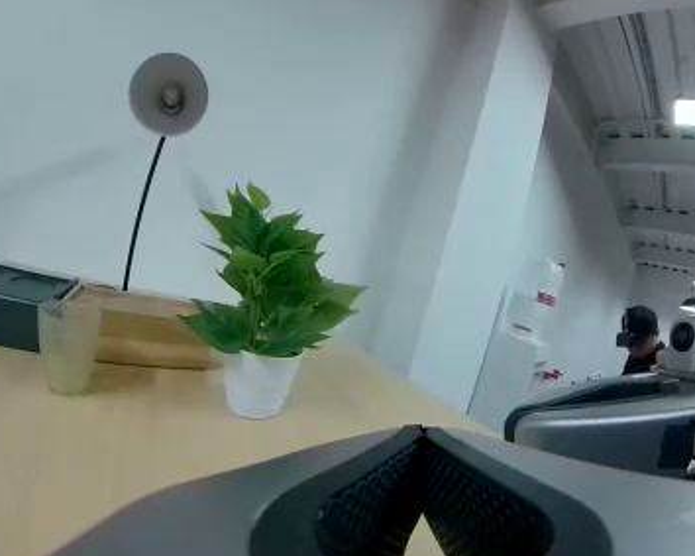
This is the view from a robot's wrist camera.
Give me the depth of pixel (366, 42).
Somewhere near 0.983 m.
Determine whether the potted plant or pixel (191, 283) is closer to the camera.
The potted plant, it seems.
